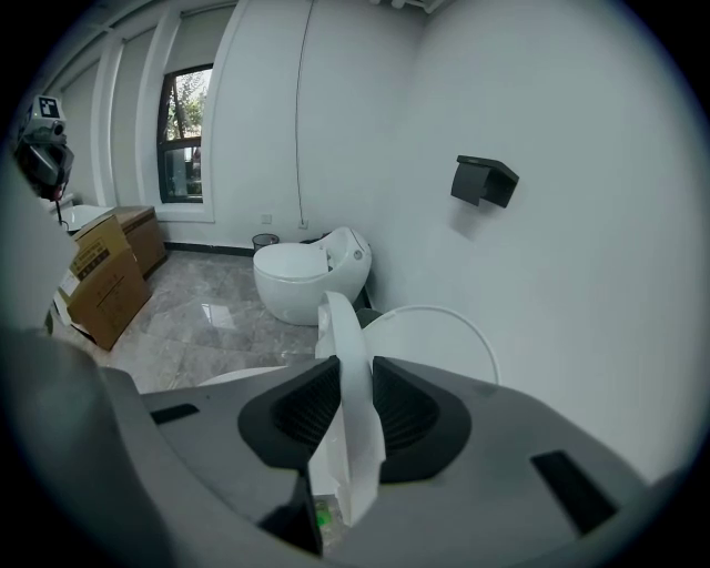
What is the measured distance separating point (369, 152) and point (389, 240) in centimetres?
79.9

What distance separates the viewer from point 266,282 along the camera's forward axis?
83.1cm

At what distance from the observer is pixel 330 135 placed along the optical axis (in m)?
1.09

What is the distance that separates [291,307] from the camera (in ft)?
3.10

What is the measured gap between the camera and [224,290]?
1157 millimetres

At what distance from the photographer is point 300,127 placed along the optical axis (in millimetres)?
1010

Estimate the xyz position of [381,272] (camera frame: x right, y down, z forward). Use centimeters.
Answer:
(18.0, -3.6, 123.1)

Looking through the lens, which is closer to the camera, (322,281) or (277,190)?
(322,281)

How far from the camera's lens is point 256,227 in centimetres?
144.9

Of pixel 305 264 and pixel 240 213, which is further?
pixel 240 213

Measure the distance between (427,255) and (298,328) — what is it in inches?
36.51

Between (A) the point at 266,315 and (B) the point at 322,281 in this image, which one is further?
(A) the point at 266,315

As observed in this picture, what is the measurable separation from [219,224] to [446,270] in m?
1.91

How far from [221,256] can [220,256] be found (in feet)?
0.06

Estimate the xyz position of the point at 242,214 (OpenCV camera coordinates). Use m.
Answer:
(-1.070, -0.585, 1.342)

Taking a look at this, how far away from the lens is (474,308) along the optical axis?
0.48m

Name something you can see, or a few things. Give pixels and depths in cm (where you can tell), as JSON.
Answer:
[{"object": "toilet seat", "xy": [345, 422]}, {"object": "white wall", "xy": [556, 276]}, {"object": "lid", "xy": [438, 344], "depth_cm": 22.9}]

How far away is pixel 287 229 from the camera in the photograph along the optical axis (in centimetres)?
152.3
